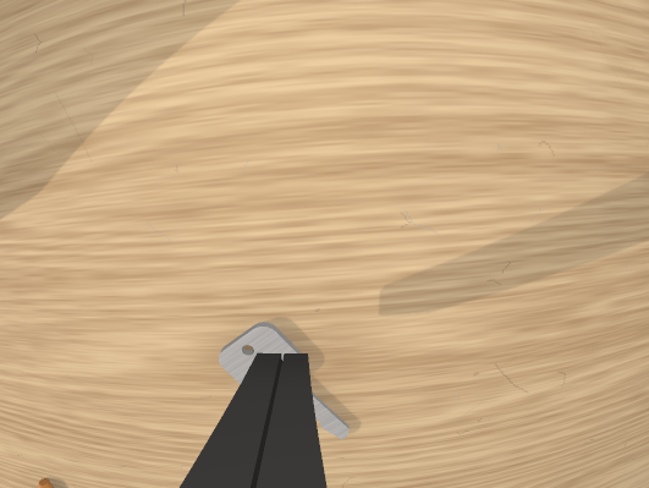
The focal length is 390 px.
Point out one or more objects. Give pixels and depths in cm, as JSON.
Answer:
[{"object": "key", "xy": [273, 343], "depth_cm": 12.0}]

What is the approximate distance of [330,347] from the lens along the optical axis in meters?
0.124

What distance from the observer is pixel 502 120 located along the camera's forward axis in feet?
0.338

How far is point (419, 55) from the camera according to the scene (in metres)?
0.098

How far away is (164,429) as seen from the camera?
0.136 metres

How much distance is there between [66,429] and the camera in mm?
139

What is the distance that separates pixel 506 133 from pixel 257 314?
0.307ft

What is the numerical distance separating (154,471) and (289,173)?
14.4cm

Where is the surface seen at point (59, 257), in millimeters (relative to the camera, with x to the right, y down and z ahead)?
(-91, 5, 114)

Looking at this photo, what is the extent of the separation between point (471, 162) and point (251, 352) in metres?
0.090

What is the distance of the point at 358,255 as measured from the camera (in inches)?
4.51

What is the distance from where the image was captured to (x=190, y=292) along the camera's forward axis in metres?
0.118

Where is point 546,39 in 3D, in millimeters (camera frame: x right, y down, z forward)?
(68, -61, 95)

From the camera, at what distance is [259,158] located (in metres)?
0.106

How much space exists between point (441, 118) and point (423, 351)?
0.074 metres
